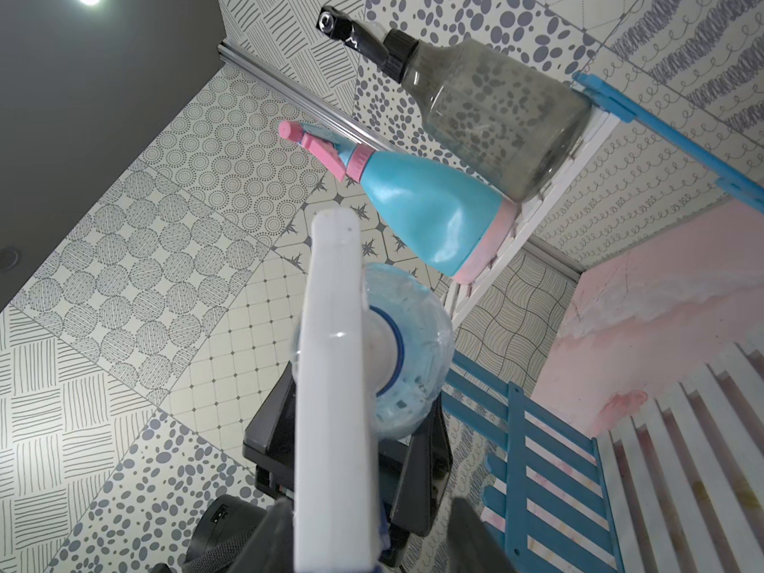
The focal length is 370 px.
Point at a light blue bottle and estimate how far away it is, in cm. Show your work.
Position in the image: (450, 217)
Edges: (291, 122), (497, 249)
Apparent span = √((497 − 291)² + (249 − 122)²) = 242 px
Actual span ≈ 19.7 cm
Depth = focal length × actual span ÷ apparent span = 370 × 19.7 ÷ 242 = 30.1 cm
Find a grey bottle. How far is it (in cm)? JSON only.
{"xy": [502, 115], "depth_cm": 27.2}
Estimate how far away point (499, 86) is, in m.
0.269
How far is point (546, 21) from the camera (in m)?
0.489
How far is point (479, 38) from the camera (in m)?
0.554
